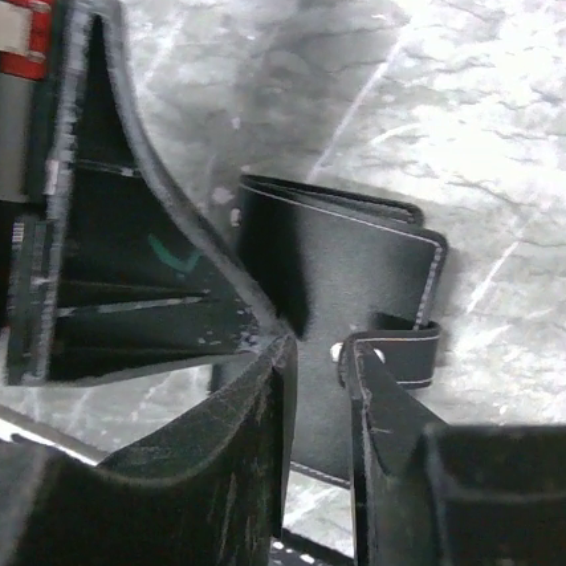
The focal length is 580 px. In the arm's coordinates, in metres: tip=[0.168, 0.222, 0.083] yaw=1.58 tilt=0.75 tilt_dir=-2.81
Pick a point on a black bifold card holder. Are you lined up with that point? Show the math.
Black bifold card holder: pixel (338, 251)
Where the gripper would land if lowered straight down: (374, 308)
Error right in the picture ≈ -0.013 m
Error up in the picture ≈ 0.020 m
Picture right, in the arm's axes = (cos(yaw), sin(yaw)) = (cos(1.58), sin(1.58)) = (-0.009, 1.000)
Picture up, in the arm's axes = (-sin(yaw), cos(yaw)) = (-1.000, -0.009)
Move = error right × picture right + error up × picture up = -0.013 × (-0.009, 1.000) + 0.020 × (-1.000, -0.009) = (-0.020, -0.013) m
New position = tip + move = (0.168, 0.222) + (-0.020, -0.013) = (0.148, 0.209) m
Distance to move = √((-0.020)² + (-0.013)²) = 0.024 m
Lined up (within 0.02 m)? 0.024 ≥ 0.02, so no
